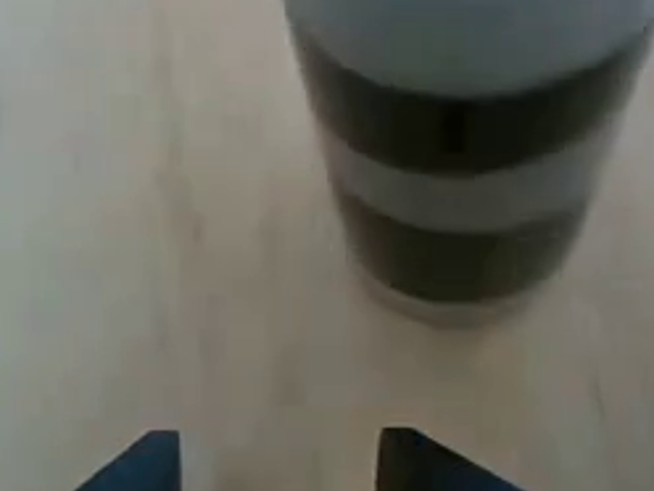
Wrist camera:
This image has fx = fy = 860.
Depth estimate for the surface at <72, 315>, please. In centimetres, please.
13.5

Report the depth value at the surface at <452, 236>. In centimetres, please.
9.8

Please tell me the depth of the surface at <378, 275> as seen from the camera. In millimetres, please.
122

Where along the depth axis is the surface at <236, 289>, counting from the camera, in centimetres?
13.3

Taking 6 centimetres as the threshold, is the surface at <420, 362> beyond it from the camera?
yes

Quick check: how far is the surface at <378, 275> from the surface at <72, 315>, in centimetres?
5.0

